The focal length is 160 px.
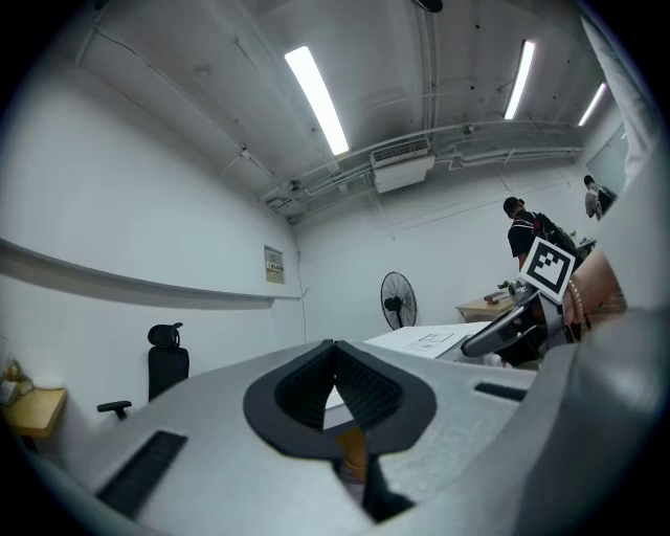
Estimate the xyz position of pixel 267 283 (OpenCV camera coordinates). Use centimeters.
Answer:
(-95.4, 26.3, 215.6)

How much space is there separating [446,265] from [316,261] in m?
2.29

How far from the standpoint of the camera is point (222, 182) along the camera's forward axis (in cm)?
166.4

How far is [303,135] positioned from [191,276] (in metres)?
2.18

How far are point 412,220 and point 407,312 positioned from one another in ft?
5.12

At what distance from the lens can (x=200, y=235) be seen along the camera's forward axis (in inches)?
51.08

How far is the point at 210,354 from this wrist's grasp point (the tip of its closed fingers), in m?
1.83

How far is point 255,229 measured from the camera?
85.22 inches

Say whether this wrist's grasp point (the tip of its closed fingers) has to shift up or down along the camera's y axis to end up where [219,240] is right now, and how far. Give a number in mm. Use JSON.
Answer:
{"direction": "up", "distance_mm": 328}

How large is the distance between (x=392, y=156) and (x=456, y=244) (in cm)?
174.4

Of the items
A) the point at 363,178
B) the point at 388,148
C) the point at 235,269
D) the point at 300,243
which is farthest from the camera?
the point at 300,243

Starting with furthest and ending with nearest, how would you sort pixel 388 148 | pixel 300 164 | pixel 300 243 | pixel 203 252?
1. pixel 300 243
2. pixel 300 164
3. pixel 388 148
4. pixel 203 252

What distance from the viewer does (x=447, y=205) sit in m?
2.35

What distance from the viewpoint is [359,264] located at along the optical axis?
8.934 ft

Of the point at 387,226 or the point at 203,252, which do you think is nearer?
the point at 203,252

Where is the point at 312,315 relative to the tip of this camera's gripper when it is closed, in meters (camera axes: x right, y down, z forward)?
(-0.402, 0.885, 2.702)

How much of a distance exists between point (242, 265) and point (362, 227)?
2.07 m

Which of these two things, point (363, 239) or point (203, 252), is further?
point (363, 239)

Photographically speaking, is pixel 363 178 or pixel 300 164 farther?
pixel 363 178

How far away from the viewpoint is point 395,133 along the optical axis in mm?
2012

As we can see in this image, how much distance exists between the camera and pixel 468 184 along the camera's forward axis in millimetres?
2242

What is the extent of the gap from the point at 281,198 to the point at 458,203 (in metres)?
3.16

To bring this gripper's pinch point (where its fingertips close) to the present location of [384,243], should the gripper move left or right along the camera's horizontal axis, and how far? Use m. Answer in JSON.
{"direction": "right", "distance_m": 0.872}

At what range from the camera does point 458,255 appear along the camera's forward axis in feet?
7.17

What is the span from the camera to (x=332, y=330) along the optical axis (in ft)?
8.66

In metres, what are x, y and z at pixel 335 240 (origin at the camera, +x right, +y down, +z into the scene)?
(0.031, -0.469, 2.952)

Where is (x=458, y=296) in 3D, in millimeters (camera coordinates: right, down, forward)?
(1969, 507, 2096)
